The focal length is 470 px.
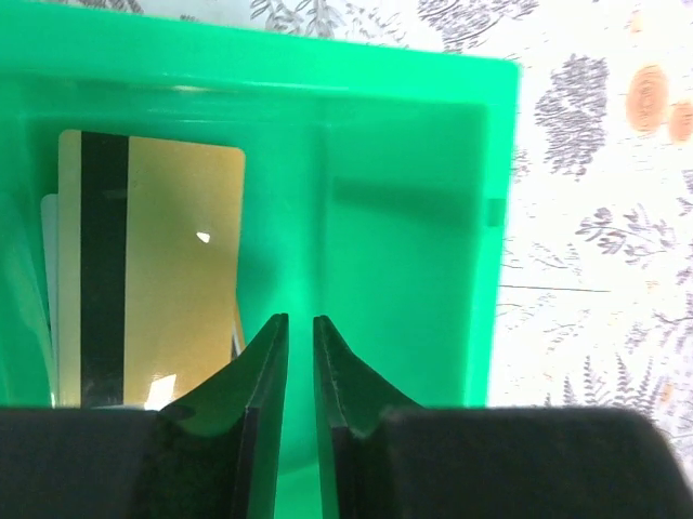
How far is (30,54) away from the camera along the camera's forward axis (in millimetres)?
68

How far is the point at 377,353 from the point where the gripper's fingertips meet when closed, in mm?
29

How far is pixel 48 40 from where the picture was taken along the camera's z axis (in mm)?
68

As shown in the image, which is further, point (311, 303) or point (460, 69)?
point (311, 303)

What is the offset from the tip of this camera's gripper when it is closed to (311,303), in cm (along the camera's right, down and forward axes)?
(0.0, -0.3, 3.7)

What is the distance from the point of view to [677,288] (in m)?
0.33

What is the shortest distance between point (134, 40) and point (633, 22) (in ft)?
0.88

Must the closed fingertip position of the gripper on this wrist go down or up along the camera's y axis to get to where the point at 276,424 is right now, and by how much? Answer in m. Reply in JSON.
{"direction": "down", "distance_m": 0.018}

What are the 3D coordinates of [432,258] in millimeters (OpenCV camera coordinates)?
(23, 0, 128)

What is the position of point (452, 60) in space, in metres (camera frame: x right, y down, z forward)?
(0.022, -0.041, 0.099)

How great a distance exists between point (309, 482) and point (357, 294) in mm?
91

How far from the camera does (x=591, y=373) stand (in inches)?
11.86

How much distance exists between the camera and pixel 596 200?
266mm

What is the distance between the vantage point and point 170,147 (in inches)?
5.31

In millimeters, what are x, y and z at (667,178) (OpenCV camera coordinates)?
(193, -49, 297)

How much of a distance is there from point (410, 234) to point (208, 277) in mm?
67

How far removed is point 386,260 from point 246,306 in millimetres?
58

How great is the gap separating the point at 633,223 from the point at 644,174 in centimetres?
2.9

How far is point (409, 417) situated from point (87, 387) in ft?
0.45

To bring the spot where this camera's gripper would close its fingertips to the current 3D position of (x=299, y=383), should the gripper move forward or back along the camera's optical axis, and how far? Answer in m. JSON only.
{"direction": "forward", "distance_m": 0.041}

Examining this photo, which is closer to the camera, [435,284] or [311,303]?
[435,284]

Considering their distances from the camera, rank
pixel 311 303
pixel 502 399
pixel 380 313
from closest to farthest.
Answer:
pixel 380 313
pixel 311 303
pixel 502 399

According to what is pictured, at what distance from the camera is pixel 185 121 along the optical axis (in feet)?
0.48

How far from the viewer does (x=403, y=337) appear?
0.473 feet

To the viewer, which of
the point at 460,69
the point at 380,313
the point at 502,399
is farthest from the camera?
the point at 502,399

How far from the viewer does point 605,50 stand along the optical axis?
0.804ft

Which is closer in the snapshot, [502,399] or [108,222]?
[108,222]
